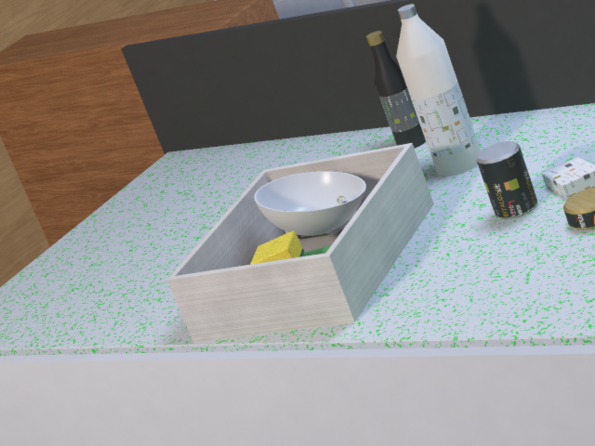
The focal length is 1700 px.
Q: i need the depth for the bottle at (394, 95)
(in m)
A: about 3.2 m
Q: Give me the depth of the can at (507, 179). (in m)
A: about 2.8 m
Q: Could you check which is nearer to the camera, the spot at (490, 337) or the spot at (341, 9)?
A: the spot at (490, 337)
